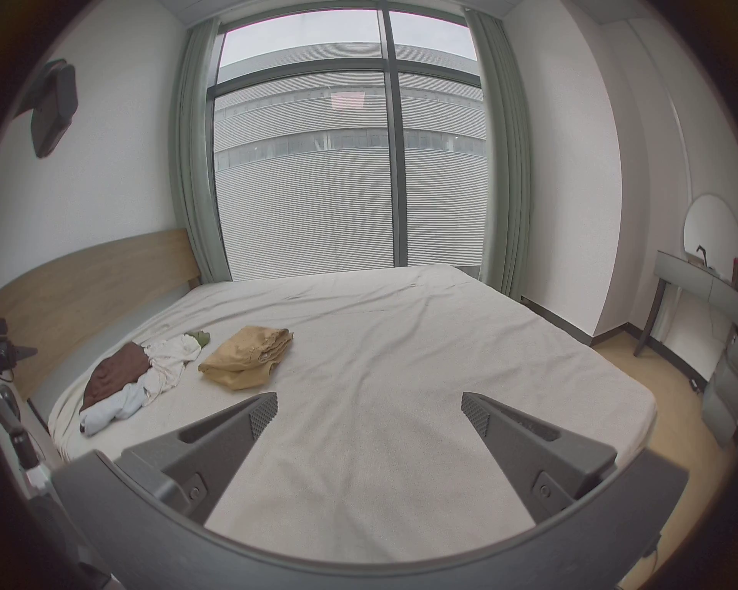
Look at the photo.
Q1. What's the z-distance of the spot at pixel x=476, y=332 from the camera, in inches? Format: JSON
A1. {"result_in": 23.4}

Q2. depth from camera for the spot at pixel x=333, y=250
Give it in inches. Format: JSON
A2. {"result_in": 57.9}

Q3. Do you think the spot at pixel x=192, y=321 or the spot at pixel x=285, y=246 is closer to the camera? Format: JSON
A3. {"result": "spot at pixel x=192, y=321"}

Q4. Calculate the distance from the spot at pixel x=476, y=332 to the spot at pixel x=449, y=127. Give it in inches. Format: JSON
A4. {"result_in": 57.4}

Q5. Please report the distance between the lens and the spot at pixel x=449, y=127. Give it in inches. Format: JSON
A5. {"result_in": 43.9}

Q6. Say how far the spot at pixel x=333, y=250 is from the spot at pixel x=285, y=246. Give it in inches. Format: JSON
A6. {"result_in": 14.6}

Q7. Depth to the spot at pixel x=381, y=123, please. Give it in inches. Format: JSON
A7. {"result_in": 46.6}

